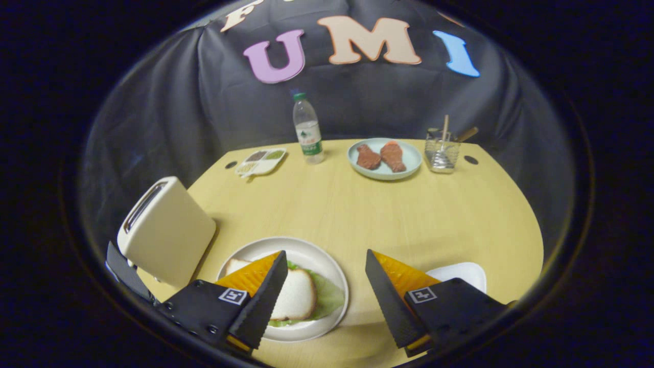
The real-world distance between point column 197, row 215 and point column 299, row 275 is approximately 24.7 cm.
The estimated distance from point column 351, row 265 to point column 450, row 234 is 19.6 cm.
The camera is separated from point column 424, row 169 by 41.9 cm.
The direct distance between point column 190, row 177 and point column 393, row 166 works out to 89.7 cm.
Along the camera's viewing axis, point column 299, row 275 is 19.9 cm out.
